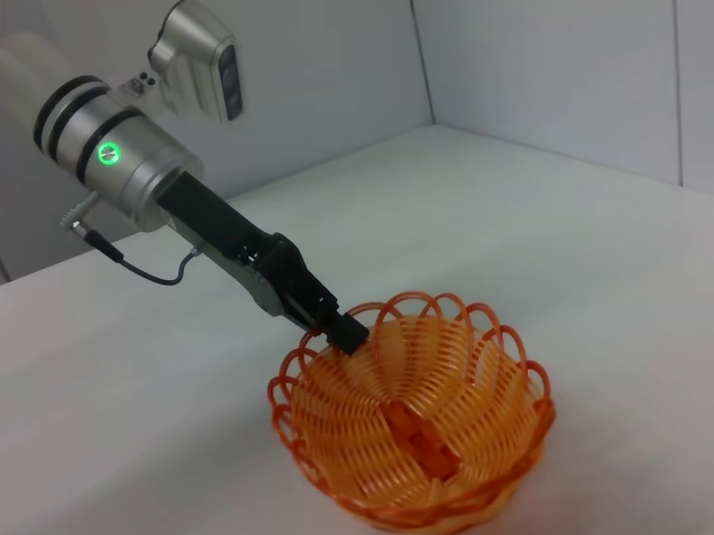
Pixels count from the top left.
Q: What distance separates pixel (653, 137) from the camera?
A: about 57.3 cm
Q: Looking at this photo, what's the depth of pixel (168, 516)?
A: about 36.4 cm
Q: Give me the range from the camera to pixel (630, 217).
A: about 53.6 cm
Q: Determine the additional camera distance of pixel (96, 325) over pixel (407, 451).
A: about 25.0 cm
